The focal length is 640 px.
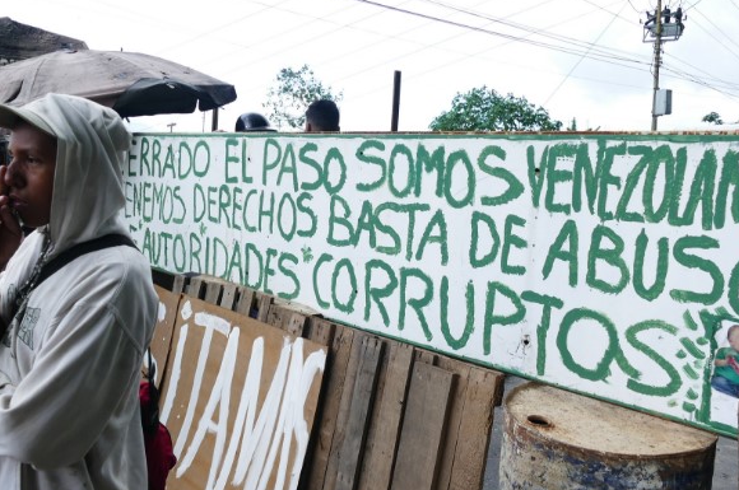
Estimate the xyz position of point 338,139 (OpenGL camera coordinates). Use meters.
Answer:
(-0.16, 0.55, -3.34)

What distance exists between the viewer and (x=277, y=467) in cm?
326

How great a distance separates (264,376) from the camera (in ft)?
11.3

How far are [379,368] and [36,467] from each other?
168cm

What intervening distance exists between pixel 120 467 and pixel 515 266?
1.63m

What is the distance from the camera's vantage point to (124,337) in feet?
5.09

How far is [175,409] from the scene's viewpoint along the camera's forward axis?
4015 millimetres

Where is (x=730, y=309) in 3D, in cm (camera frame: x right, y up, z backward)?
(119, -21, -211)

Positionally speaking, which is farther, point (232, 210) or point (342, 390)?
point (232, 210)

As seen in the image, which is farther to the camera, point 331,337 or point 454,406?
point 331,337

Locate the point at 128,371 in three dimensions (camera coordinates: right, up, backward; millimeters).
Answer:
(-588, -307, -1571)

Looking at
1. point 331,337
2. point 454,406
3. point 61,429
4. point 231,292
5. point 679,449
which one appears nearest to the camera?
point 61,429

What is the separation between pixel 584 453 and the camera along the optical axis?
2154mm

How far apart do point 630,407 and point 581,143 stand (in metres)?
0.99

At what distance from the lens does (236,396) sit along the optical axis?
3.59 meters

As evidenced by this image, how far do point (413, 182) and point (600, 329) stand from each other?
1082 mm

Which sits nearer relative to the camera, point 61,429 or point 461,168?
point 61,429

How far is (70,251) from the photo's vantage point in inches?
65.4

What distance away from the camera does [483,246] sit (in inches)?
107

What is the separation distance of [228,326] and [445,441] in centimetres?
160

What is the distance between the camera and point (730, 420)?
2109 mm

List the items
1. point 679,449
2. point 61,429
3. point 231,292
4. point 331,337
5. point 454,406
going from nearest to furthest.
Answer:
point 61,429 → point 679,449 → point 454,406 → point 331,337 → point 231,292

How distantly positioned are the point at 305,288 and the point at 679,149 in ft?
6.72
